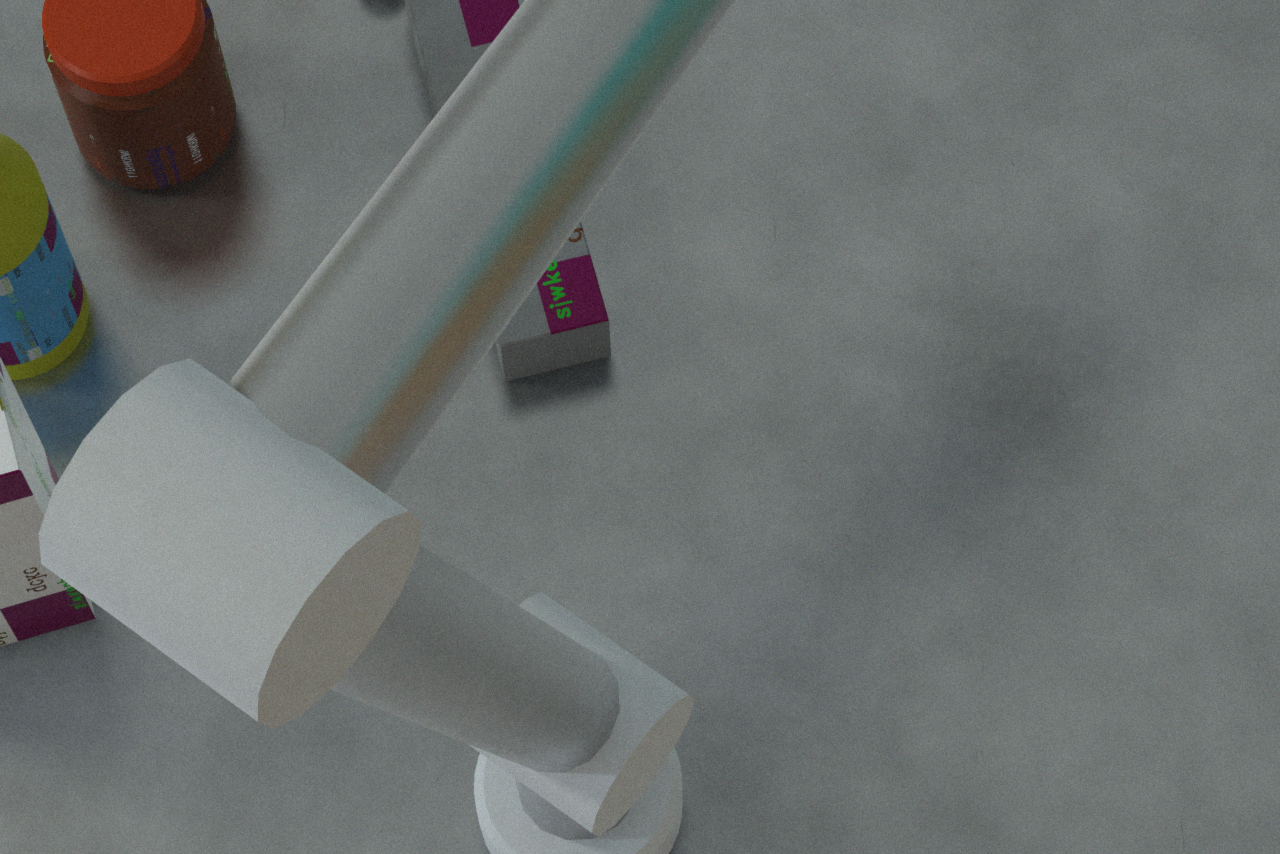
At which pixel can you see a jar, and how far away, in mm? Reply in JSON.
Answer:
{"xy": [141, 86], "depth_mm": 1318}

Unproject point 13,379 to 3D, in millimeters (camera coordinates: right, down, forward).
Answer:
(-269, -20, 1363)

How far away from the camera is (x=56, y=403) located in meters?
1.358

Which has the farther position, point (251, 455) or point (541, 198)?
point (541, 198)

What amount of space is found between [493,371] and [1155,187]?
30.1 centimetres

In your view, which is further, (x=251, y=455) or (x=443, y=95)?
(x=443, y=95)

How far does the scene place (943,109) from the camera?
1.408 metres

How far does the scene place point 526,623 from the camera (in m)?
1.003

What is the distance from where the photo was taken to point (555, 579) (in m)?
1.322

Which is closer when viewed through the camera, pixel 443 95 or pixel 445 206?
pixel 445 206

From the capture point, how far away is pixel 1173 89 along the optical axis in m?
1.410

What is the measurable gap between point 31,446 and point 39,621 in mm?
91

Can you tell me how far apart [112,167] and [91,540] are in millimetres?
652

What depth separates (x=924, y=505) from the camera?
1.333 metres

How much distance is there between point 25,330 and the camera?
132.5cm

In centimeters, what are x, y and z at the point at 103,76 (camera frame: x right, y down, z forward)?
(-22.2, -14.5, 131.2)

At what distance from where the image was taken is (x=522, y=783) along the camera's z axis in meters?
1.207

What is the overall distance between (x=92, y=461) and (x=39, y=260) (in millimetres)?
561
